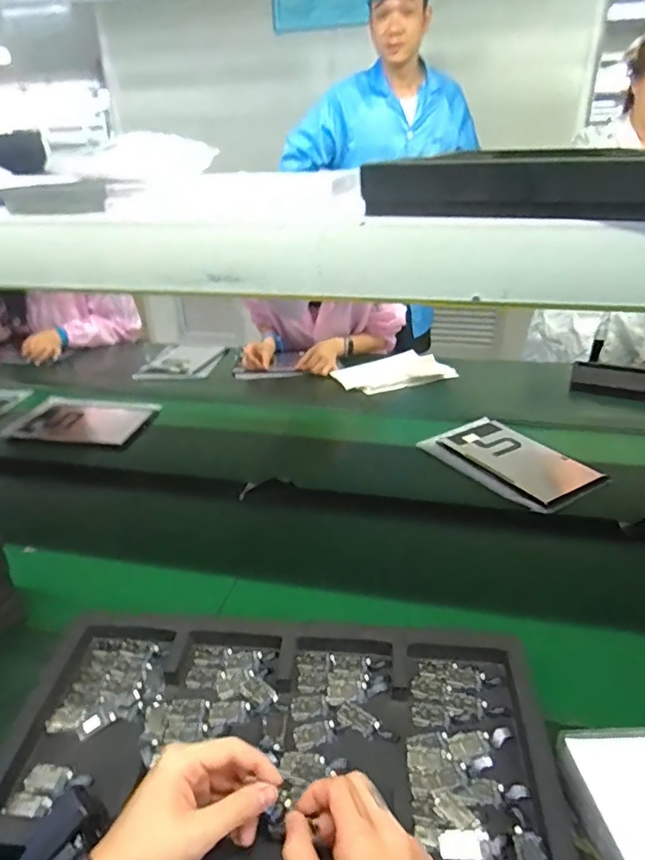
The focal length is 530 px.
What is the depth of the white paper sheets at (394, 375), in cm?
131.9
